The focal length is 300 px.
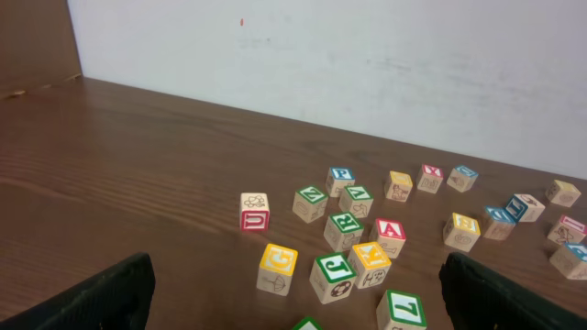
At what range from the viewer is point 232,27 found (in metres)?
0.560

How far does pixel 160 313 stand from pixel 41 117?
0.428 metres

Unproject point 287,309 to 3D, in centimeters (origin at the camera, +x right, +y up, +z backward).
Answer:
(-0.7, -12.7, -26.1)

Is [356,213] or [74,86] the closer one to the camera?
[356,213]

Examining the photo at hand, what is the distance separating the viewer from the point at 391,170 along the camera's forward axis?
504mm

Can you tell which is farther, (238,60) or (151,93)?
(151,93)

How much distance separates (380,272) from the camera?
11.25 inches

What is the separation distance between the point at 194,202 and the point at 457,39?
502 millimetres

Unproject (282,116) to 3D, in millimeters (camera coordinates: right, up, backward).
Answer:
(-27, 102, -631)

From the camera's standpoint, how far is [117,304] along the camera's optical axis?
0.080 m

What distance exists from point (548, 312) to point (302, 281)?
24.7 cm

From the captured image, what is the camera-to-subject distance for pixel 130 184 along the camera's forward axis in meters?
0.369

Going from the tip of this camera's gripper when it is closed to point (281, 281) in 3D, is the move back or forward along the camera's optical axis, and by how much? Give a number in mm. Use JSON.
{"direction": "forward", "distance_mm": 166}

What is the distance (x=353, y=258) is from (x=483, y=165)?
1.415 ft

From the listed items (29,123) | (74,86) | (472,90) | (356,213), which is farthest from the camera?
(74,86)

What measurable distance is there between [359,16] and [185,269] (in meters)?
0.480

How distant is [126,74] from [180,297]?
0.565 metres

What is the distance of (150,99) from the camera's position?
602 mm

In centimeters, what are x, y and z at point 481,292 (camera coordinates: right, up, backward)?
(4.7, -3.2, -7.4)

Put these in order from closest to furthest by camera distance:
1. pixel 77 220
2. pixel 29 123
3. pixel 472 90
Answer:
1. pixel 77 220
2. pixel 29 123
3. pixel 472 90

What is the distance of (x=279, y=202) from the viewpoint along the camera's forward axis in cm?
38.6

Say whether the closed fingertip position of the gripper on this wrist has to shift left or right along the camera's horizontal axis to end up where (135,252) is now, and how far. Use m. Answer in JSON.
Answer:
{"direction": "left", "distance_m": 0.154}

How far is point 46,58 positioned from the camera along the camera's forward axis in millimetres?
569

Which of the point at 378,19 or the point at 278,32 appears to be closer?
the point at 378,19

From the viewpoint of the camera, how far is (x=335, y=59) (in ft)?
1.830

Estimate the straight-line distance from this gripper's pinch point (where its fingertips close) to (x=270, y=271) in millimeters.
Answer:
175

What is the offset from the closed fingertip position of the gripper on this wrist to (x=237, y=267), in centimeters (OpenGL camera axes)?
(-5.6, -6.6, -19.6)
